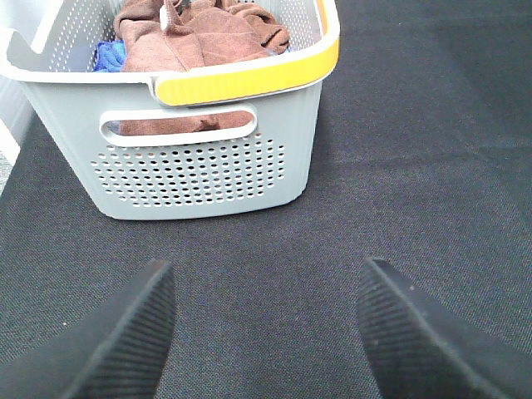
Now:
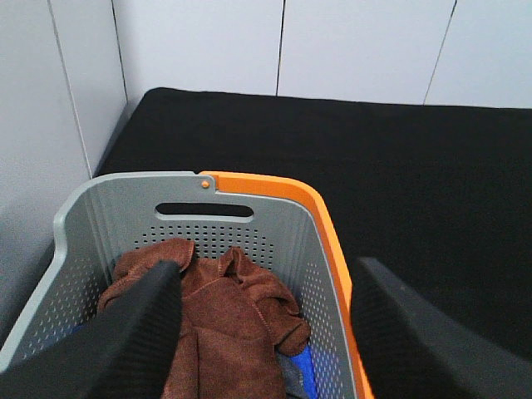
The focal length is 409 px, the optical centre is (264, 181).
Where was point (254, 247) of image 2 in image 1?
out of view
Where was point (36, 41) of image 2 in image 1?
out of view
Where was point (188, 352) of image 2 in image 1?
[190, 39]
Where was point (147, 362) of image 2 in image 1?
on the gripper
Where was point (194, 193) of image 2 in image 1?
out of view
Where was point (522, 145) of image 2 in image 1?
out of view
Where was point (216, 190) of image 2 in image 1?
out of view
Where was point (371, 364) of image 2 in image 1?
on the gripper
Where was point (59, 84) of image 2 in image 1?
out of view
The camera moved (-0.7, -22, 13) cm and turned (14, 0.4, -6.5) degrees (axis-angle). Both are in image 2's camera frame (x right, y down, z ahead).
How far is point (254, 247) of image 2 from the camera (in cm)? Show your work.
Match in image 1: out of view, so can't triangulate
Estimated depth ~ 51.2 cm
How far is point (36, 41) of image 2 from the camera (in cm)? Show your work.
Match in image 1: out of view, so can't triangulate
Estimated depth ~ 53.9 cm
